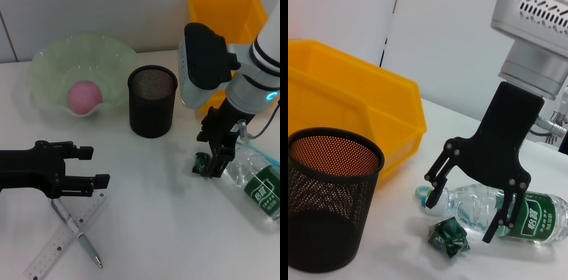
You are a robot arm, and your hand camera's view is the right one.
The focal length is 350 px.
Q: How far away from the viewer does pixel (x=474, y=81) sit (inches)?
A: around 32.6 in
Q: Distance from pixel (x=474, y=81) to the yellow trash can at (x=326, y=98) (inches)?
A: around 19.2 in
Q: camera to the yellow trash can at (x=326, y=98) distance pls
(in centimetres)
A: around 40.5 cm
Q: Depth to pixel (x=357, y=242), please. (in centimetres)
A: around 33.5 cm
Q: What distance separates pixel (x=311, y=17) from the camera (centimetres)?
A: around 55.1 cm
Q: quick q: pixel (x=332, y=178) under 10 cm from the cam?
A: no
